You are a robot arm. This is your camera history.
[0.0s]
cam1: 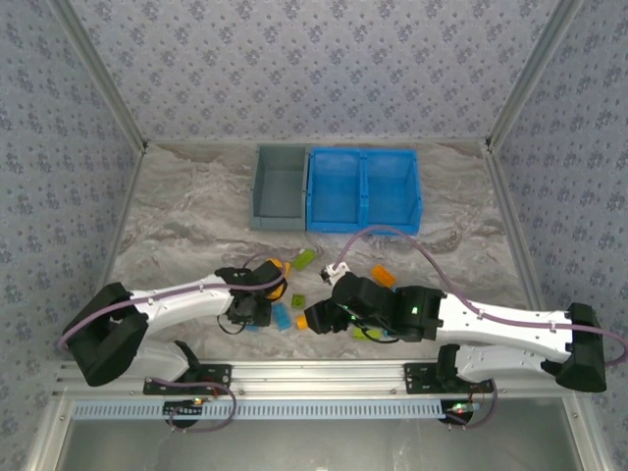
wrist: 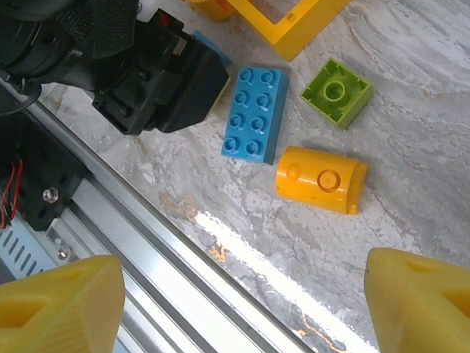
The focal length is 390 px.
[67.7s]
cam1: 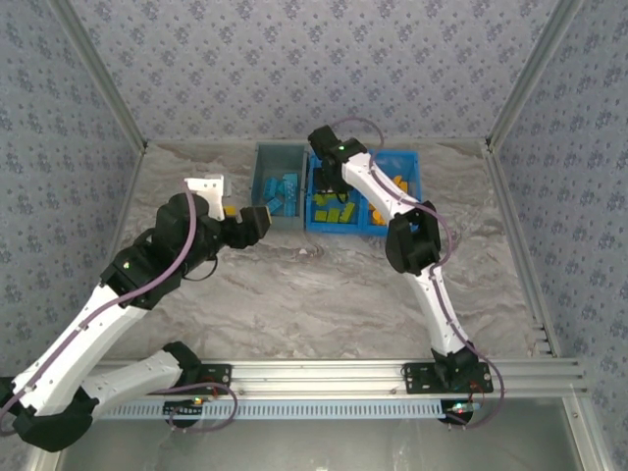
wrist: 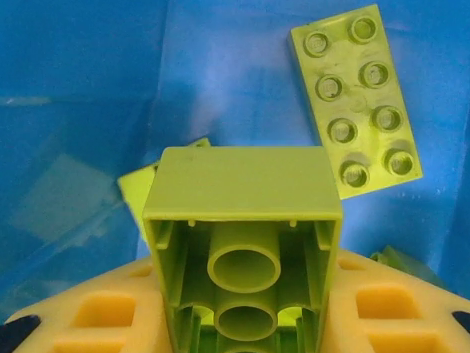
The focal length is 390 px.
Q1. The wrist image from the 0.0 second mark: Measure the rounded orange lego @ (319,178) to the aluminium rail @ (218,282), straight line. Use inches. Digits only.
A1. 4.2

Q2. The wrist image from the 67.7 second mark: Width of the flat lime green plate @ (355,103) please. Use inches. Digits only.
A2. 1.2

